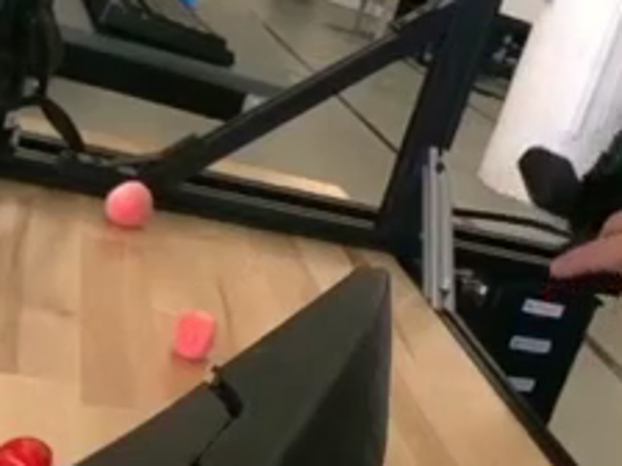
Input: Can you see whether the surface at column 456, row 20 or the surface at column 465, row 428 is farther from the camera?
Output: The surface at column 456, row 20.
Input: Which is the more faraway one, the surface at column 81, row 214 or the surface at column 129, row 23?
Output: The surface at column 129, row 23.
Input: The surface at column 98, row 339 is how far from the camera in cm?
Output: 54.4 cm.
